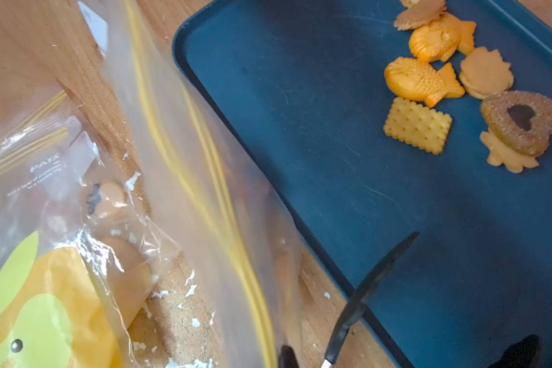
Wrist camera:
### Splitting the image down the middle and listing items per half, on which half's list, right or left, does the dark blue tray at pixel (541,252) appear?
right

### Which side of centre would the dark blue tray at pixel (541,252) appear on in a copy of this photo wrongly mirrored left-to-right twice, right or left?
right

